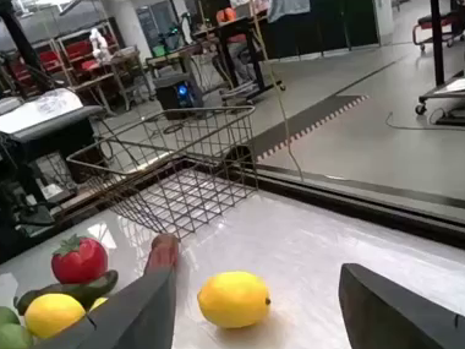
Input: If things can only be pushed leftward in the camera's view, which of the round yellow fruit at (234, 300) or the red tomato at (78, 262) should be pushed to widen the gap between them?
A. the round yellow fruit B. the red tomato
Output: B
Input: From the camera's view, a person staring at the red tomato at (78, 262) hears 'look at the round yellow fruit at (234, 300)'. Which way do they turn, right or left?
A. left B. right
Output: B
